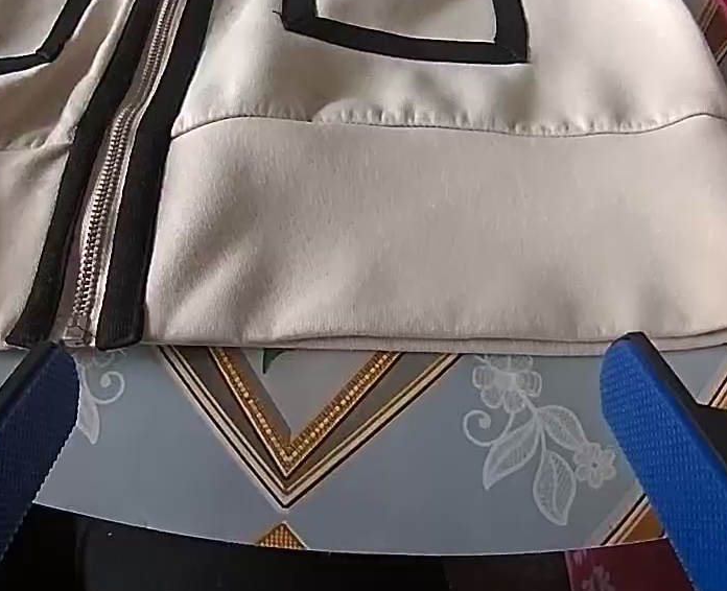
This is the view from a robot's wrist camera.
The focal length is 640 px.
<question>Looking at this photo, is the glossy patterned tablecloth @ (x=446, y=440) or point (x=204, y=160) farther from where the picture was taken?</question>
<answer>Of the two, the glossy patterned tablecloth @ (x=446, y=440) and point (x=204, y=160), the farther is point (x=204, y=160).</answer>
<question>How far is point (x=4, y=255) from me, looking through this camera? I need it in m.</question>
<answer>Relative to the camera, point (x=4, y=255) sits at a depth of 0.210 m.</answer>
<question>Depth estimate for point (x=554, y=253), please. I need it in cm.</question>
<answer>Point (x=554, y=253) lies at roughly 21.4 cm from the camera.</answer>
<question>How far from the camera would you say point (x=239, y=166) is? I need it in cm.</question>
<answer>From where the picture was taken, point (x=239, y=166) is about 22.4 cm away.</answer>
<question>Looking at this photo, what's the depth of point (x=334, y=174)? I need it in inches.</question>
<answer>Point (x=334, y=174) lies at roughly 8.9 in from the camera.</answer>
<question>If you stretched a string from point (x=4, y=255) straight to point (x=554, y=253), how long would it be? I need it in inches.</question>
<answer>Point (x=4, y=255) and point (x=554, y=253) are 7.7 in apart.</answer>
